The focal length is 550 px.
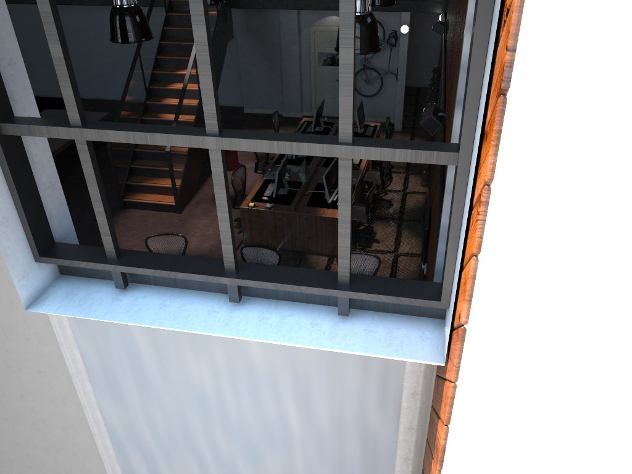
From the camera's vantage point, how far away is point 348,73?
7.42 ft

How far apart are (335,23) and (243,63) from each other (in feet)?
8.57

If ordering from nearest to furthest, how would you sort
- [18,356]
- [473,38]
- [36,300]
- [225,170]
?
[473,38], [225,170], [36,300], [18,356]

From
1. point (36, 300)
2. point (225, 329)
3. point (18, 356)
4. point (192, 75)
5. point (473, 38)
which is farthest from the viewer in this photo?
point (192, 75)

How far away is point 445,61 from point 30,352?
686cm

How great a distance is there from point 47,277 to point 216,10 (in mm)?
9210

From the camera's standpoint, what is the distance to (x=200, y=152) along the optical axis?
11.0m

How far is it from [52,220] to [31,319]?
3.92 feet

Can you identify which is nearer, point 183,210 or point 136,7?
point 136,7

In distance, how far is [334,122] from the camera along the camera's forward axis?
12.0m

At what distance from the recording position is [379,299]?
9.19ft

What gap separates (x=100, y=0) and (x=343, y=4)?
12.3 meters

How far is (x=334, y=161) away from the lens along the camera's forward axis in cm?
903

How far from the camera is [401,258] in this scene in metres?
8.92

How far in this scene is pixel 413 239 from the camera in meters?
9.39

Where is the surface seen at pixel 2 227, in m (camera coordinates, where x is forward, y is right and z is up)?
(2.88, -1.65, 0.05)

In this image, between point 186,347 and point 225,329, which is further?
point 186,347

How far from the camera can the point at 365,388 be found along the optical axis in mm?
3749

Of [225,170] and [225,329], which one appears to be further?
[225,329]

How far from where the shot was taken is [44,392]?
14.9ft

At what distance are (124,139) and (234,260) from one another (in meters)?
0.82

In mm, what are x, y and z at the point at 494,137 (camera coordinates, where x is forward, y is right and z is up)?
(1792, 585, 326)

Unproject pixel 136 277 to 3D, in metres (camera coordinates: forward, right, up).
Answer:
(3.28, -1.07, -0.24)
